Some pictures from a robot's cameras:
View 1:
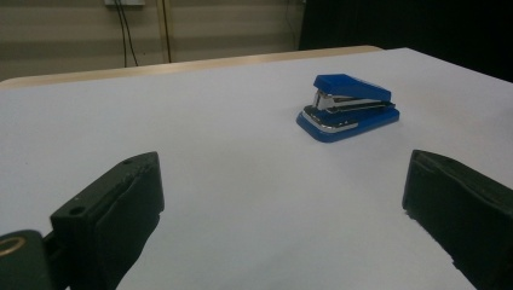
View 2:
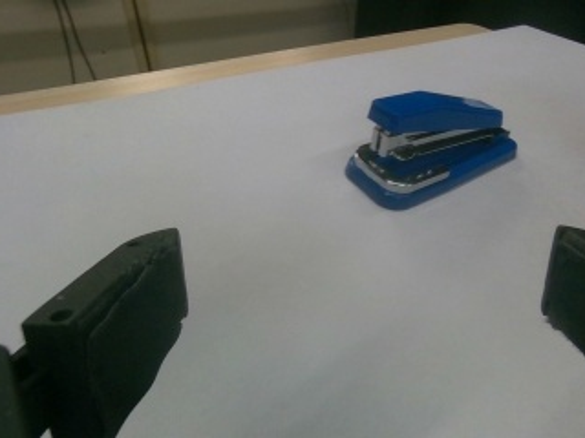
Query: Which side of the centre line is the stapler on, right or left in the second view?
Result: Right.
